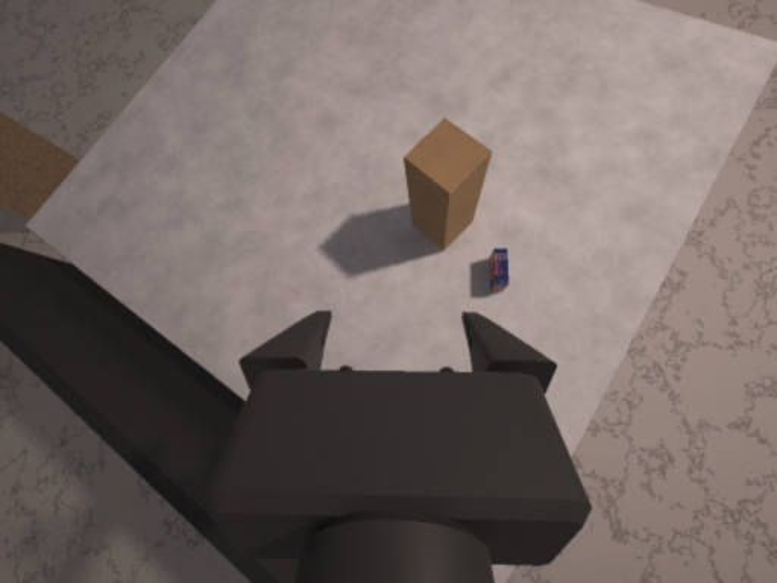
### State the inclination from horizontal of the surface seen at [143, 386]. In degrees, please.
90

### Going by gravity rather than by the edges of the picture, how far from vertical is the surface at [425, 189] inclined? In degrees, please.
0

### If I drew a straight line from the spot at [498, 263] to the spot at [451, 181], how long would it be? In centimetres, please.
18.2

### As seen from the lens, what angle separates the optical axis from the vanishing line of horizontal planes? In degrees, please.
75

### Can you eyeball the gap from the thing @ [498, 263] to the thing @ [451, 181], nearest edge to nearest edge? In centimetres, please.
6.6

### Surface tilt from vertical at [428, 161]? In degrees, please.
90

